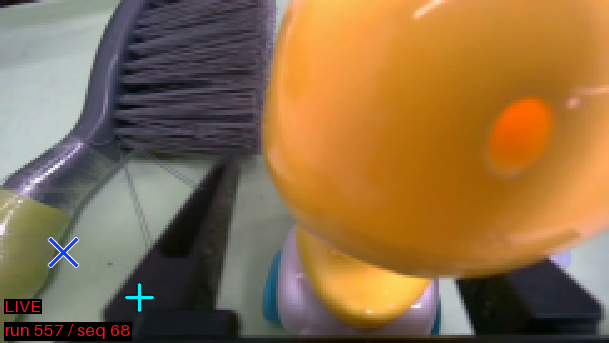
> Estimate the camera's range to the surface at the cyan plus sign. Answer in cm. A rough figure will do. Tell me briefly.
The camera is 6 cm from the surface at the cyan plus sign.
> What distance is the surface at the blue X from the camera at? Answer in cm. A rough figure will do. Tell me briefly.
Estimated at 13 cm.
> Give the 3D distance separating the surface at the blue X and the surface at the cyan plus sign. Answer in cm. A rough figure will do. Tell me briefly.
My estimate is 9 cm.
